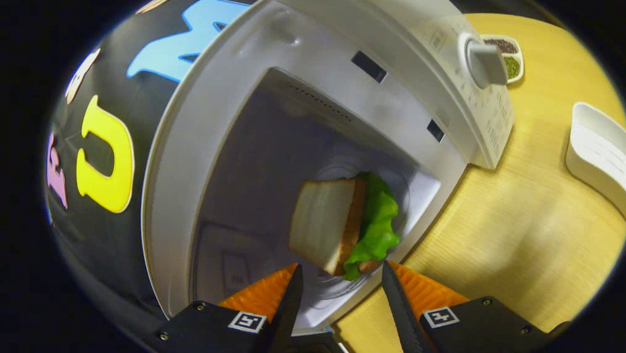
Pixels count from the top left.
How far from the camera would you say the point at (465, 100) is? 3.1 in
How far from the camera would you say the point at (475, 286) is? 4.4 in
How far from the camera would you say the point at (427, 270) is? 6.5 in
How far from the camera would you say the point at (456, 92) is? 3.0 in
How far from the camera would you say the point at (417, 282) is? 3.6 in
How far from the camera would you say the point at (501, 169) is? 5.3 in
